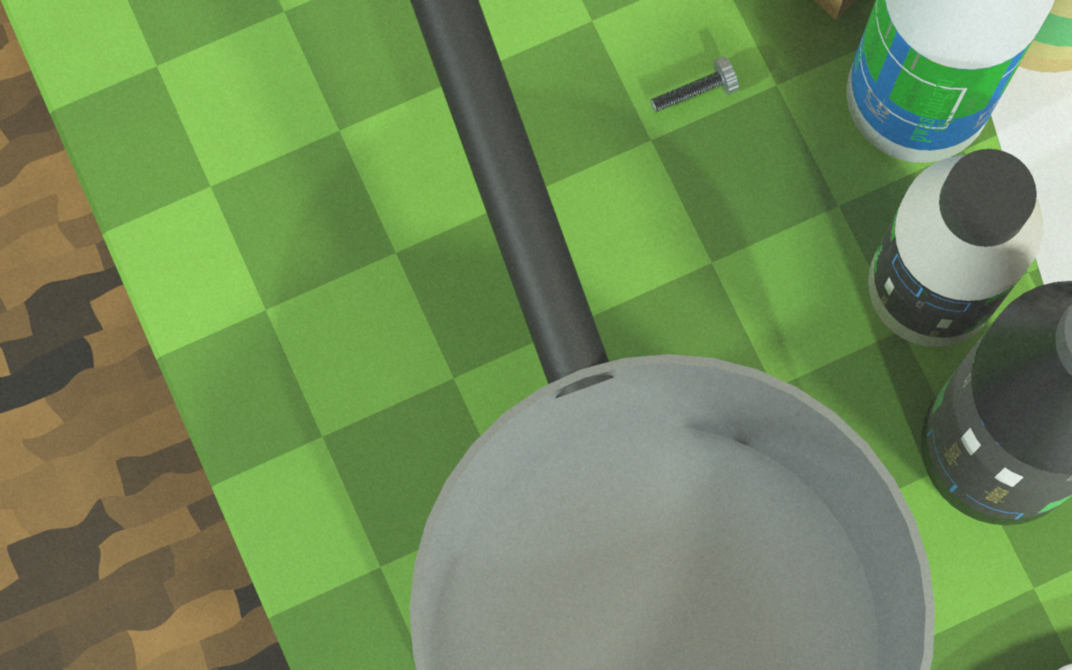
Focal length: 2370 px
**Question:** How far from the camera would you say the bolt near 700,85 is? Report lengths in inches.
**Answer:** 35.4 inches

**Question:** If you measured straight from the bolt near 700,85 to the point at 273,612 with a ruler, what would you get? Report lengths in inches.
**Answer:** 10.0 inches

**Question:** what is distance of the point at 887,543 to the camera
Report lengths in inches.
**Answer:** 31.9 inches

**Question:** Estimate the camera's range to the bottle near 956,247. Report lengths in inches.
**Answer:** 31.2 inches

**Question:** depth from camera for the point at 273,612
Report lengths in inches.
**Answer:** 33.9 inches

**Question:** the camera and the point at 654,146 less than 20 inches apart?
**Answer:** no

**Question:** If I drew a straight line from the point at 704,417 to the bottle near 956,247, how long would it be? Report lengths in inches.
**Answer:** 4.6 inches

